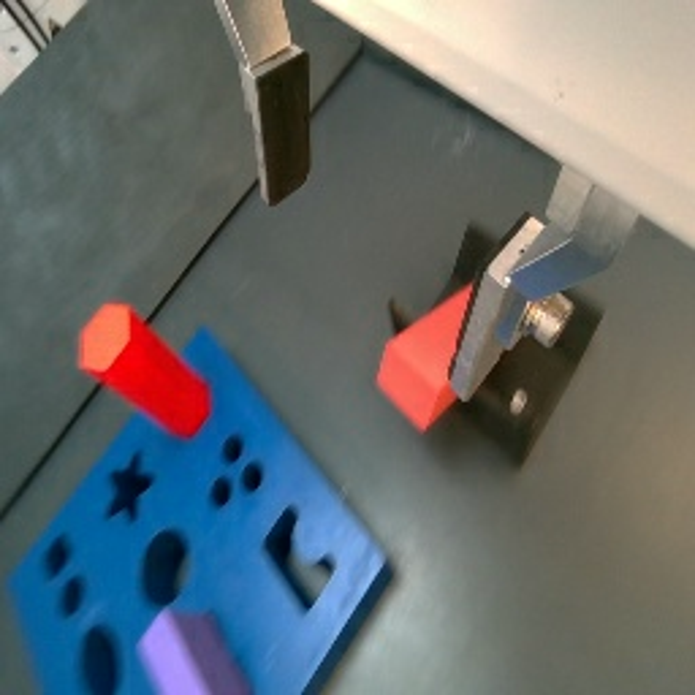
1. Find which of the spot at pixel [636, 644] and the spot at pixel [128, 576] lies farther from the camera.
the spot at pixel [128, 576]
